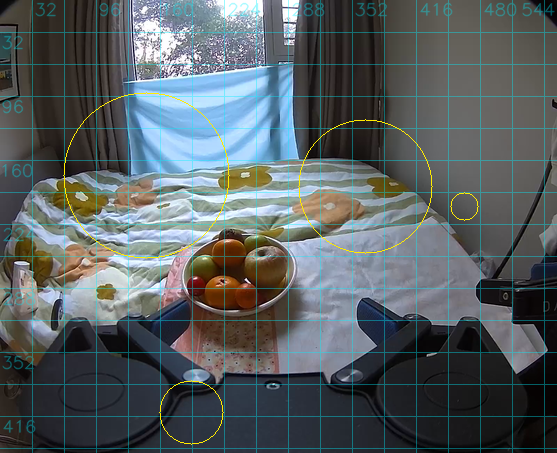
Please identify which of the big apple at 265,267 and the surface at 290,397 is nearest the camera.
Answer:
The surface at 290,397
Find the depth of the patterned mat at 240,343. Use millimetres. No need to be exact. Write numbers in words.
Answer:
Three hundred sixty-five millimetres
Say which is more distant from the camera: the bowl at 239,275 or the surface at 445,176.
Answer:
The surface at 445,176
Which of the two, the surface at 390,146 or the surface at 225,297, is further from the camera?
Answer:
The surface at 390,146
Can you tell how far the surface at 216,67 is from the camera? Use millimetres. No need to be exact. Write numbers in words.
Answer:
One thousand three hundred sixty-six millimetres
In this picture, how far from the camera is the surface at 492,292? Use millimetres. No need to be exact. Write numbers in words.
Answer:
One hundred forty-two millimetres
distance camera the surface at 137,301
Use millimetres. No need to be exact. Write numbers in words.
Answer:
Six hundred sixty-six millimetres
